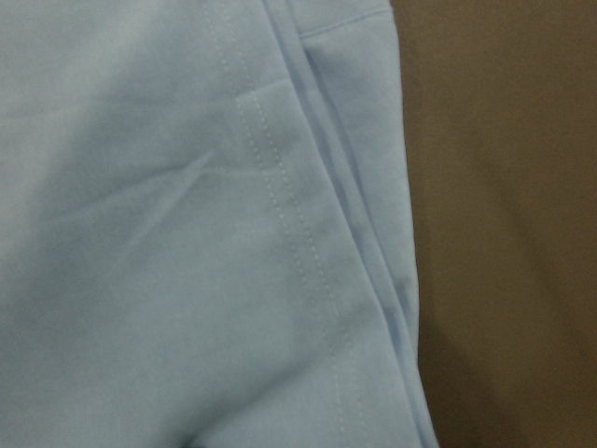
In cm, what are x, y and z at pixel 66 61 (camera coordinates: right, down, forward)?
(-7.7, -5.4, 14.3)

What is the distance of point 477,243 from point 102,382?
12.6 centimetres

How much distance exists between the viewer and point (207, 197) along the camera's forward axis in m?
0.14

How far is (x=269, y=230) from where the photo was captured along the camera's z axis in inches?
5.43

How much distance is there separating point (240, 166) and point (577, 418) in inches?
5.25

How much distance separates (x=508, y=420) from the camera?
135 mm

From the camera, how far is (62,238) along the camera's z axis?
0.14 m

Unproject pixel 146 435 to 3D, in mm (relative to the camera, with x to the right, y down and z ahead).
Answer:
(-47, 65, 132)

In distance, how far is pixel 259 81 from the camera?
14.1cm

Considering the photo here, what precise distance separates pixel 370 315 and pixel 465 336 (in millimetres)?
31

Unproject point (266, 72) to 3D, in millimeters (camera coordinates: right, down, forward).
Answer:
(-11, -49, 142)

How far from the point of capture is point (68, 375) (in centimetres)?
13.3

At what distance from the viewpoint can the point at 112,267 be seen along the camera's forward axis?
137mm

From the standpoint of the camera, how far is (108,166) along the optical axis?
0.457 ft

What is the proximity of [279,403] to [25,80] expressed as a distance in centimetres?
13.4

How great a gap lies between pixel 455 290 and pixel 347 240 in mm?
38

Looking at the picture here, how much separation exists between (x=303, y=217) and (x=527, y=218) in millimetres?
73

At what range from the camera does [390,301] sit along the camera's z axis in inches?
5.37
